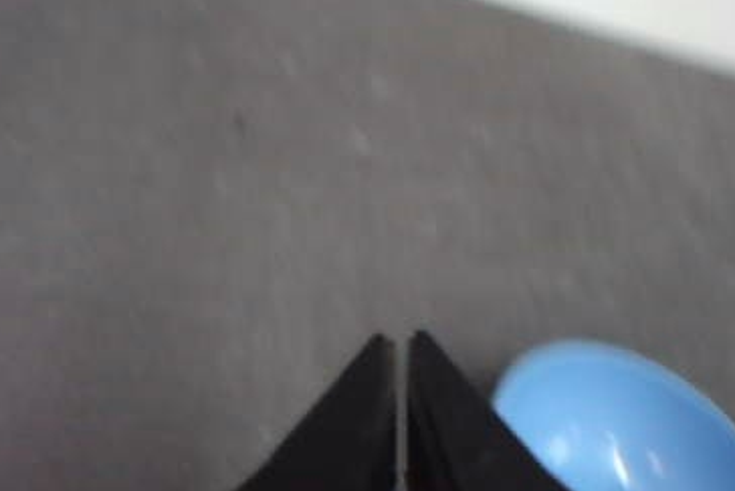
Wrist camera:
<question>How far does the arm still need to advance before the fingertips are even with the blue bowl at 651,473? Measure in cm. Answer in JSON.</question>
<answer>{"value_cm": 23.3}</answer>
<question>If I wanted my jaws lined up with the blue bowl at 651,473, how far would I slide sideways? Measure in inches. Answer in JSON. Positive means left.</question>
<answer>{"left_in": -4.4}</answer>
